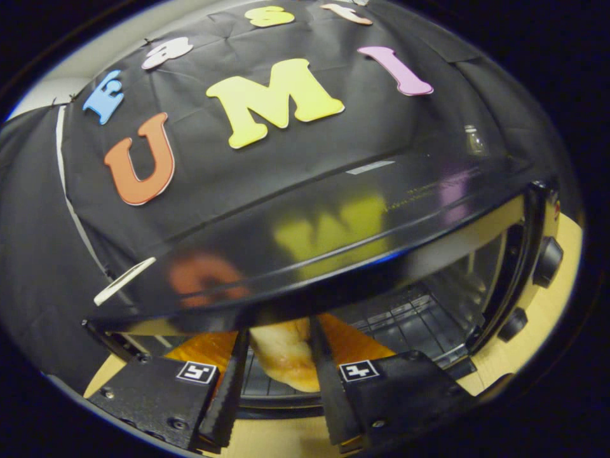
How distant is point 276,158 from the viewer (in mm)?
517

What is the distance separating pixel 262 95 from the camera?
0.473 meters

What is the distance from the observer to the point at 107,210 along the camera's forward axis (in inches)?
18.77

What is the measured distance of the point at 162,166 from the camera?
0.481m

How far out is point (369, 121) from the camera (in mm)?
489

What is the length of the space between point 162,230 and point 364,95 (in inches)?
31.12

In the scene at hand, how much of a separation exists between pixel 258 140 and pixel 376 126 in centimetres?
34.4

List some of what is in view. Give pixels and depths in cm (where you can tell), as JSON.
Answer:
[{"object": "oven door", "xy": [276, 403]}, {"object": "croissant", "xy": [283, 353], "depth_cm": 10.0}, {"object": "wire rack", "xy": [409, 318]}, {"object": "wooden table", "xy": [558, 299]}]

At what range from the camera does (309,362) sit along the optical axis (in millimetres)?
97

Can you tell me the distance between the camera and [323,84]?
46.6 centimetres

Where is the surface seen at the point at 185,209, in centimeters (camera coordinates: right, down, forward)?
(-35.1, -6.8, 52.2)

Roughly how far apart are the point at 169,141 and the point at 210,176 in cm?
20.7

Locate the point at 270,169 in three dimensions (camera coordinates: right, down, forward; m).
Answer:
(-0.090, -0.183, 0.522)

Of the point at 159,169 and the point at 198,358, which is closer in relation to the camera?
the point at 198,358

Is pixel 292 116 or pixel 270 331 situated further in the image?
pixel 292 116

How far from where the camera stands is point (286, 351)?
0.330 feet

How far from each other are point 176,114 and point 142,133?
0.481ft

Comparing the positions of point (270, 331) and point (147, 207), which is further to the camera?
point (147, 207)
